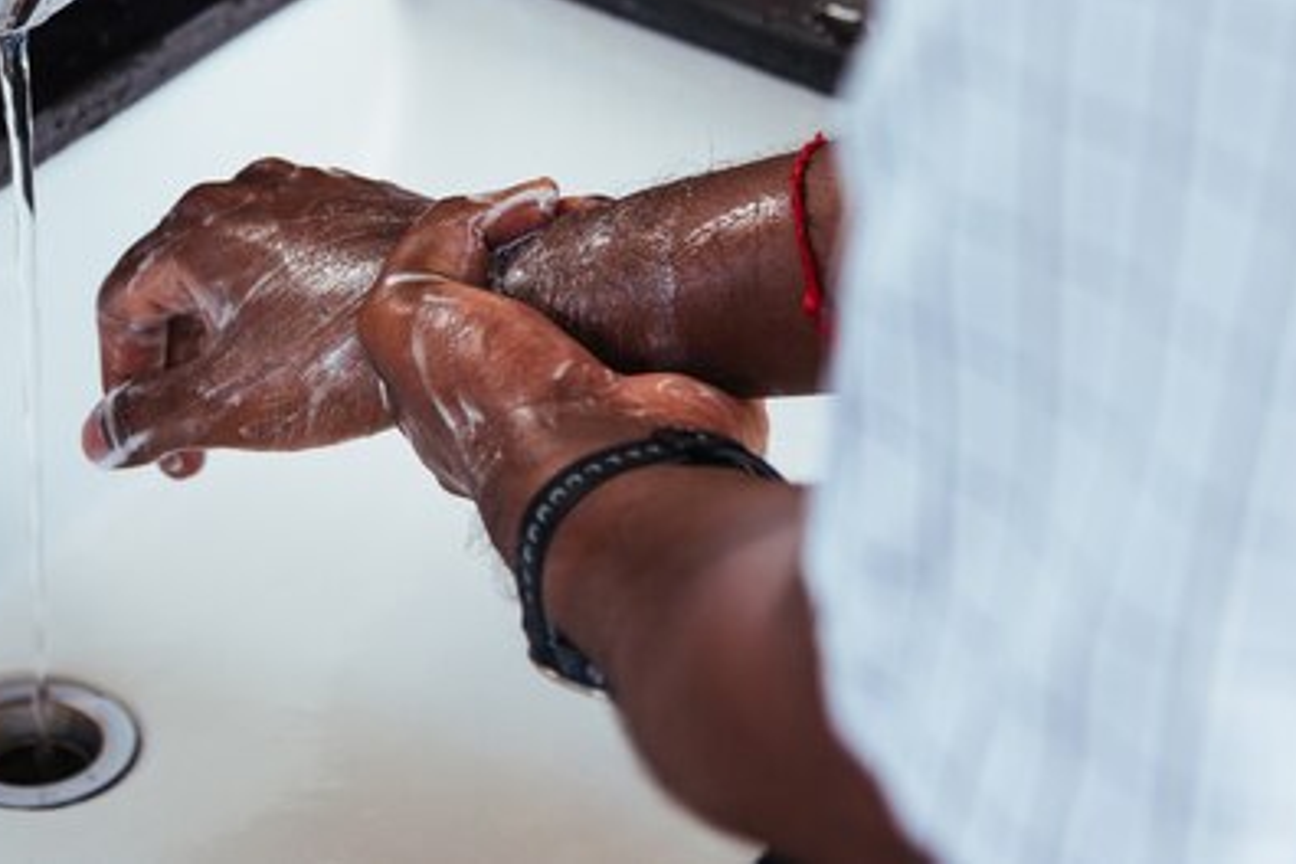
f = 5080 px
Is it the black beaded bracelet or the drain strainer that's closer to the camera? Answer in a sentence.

Of the drain strainer and the black beaded bracelet, the one nearer the lens is the black beaded bracelet.

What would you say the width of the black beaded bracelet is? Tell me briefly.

The black beaded bracelet has a width of 6 centimetres.

